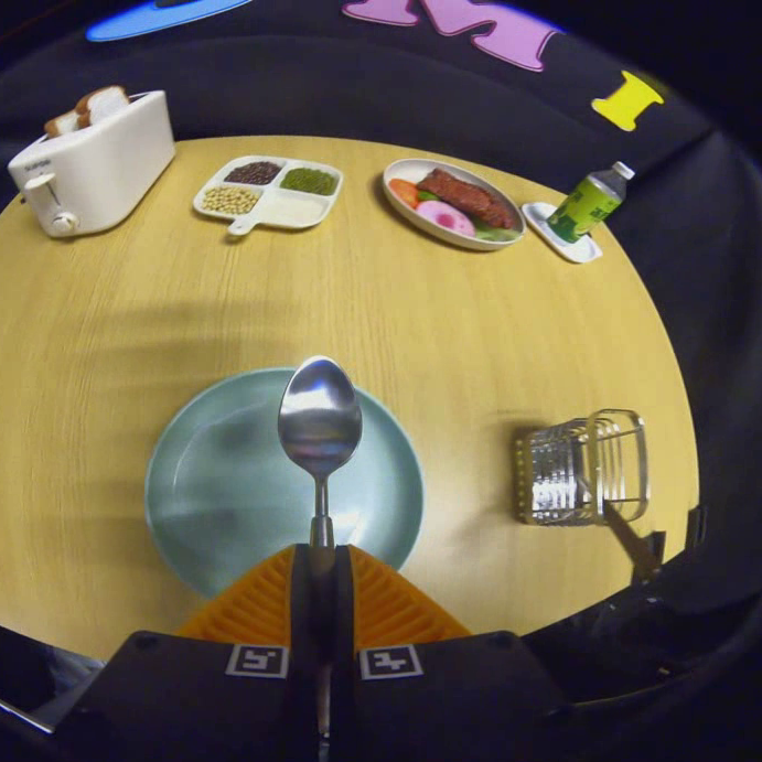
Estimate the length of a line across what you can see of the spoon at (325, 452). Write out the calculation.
Physical size ~ 2.9 cm
Edge pixels: (286, 452), (353, 452)
Size in pixels = 353 - 286 = 67 px
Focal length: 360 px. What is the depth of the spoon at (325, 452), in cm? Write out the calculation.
Distance = focal length * physical size / size in pixels = 360 * 2.9 / 67 = 15.6 cm
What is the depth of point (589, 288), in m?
0.406
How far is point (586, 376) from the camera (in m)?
0.348
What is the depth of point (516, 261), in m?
0.390
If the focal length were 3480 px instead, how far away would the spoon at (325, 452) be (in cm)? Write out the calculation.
Distance = focal length * physical size / size in pixels = 3480 * 2.9 / 67 = 150.6 cm
